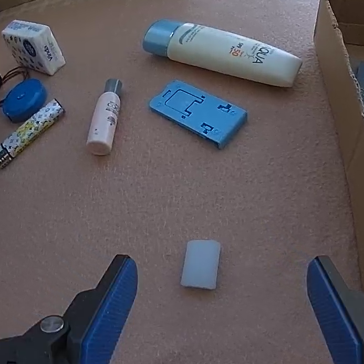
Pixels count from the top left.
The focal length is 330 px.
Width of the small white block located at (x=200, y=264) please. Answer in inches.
Best guess: 0.9 inches.
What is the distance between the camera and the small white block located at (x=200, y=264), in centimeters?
19.2 centimeters, roughly.
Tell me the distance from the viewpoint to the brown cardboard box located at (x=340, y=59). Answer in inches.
I'd say 8.0 inches.
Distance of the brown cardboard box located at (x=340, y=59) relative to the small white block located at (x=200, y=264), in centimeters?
Around 16.4 centimeters, point to point.
